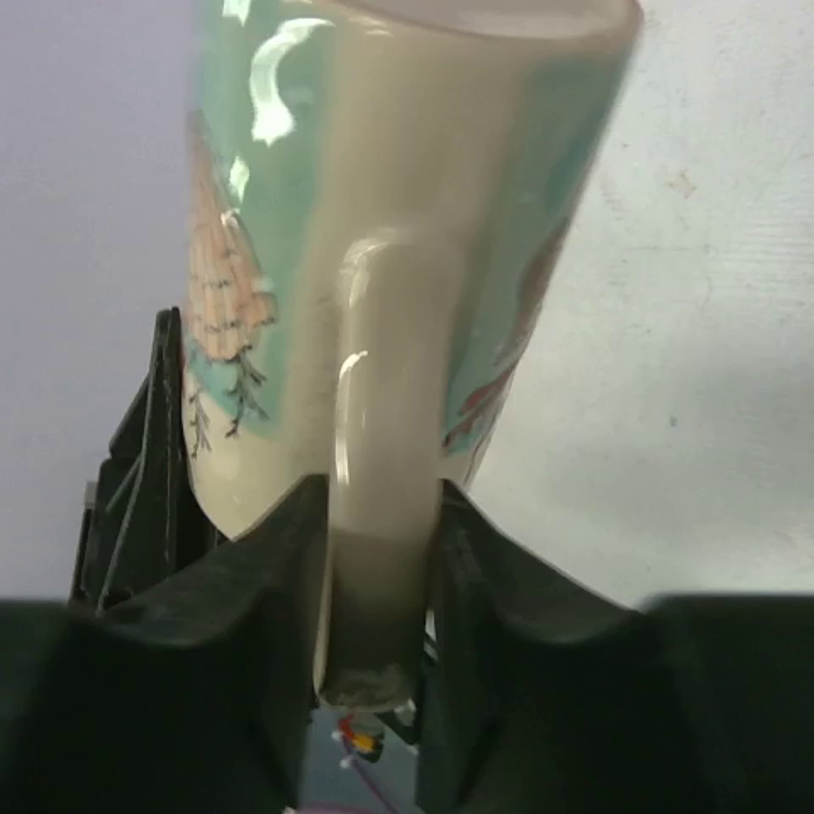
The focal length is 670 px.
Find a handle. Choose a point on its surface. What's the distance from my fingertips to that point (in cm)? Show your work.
Where the fingertips would meet: at (376, 489), depth ~ 14.9 cm
Handle: at (402, 275), depth ~ 11.0 cm
Forward = object depth - fingertip depth = 11.0 - 14.9 = -3.9 cm
Right of the fingertips ~ 0.5 cm
Down from the fingertips ~ -4.0 cm
Distance = sqrt(forward**2 + right**2 + down**2) = sqrt((-3.9)**2 + 0.5**2 + (-4.0)**2) = 5.6 cm
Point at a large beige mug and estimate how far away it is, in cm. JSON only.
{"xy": [390, 151], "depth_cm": 10.2}
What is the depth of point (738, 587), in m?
0.34
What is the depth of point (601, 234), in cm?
39.5
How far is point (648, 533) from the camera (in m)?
0.38
